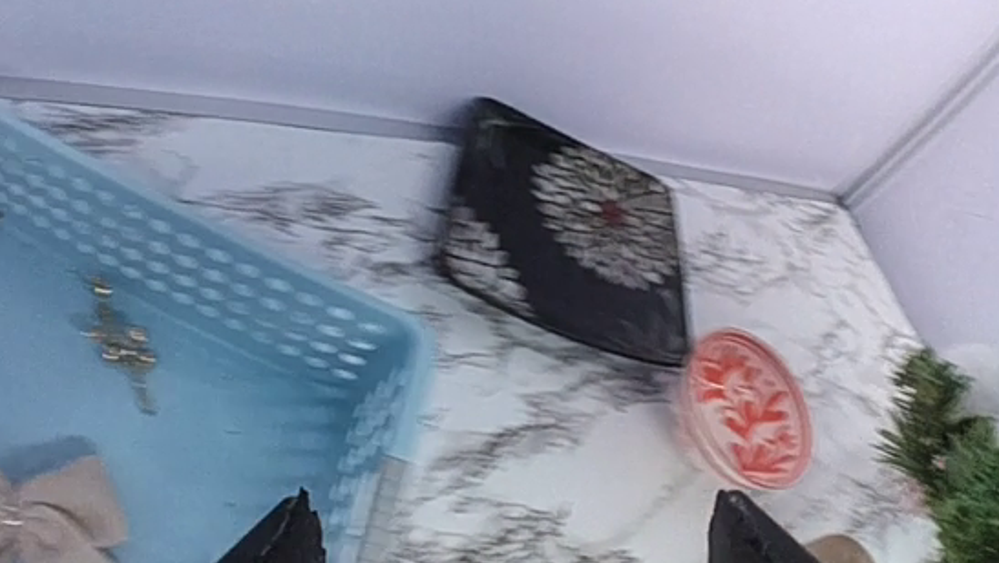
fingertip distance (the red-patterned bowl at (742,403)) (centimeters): 36.7
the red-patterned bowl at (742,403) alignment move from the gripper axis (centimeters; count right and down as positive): (16.7, 20.9)
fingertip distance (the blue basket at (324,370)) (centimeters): 21.9
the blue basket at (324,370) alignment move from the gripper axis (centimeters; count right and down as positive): (-9.3, 10.6)
